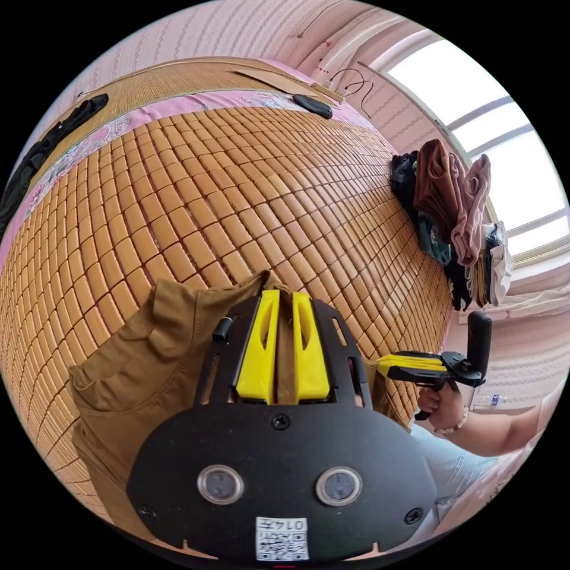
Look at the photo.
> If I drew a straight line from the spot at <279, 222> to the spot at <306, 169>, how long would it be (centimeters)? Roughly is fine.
roughly 15 centimeters
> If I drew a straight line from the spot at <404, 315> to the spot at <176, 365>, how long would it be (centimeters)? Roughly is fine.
roughly 40 centimeters
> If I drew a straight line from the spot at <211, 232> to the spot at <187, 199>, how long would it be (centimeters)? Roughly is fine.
roughly 6 centimeters
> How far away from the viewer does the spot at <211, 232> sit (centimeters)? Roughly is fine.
Its depth is about 17 centimeters.
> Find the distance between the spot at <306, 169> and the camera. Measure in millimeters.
It's 259 millimeters away.
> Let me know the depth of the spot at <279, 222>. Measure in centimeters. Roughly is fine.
Depth: 21 centimeters.
